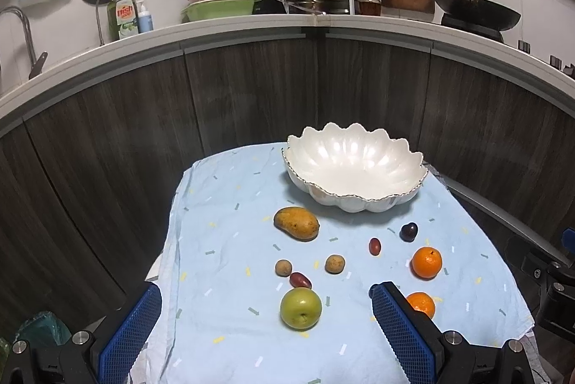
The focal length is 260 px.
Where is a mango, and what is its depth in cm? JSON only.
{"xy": [296, 223], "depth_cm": 38.0}
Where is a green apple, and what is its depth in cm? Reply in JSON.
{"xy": [300, 307], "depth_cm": 25.9}
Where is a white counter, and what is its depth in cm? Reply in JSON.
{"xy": [228, 30], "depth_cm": 50.2}
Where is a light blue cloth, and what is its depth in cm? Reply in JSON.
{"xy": [228, 365], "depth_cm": 24.7}
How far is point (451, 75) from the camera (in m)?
0.420
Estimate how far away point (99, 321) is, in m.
0.668
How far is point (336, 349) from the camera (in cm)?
25.1
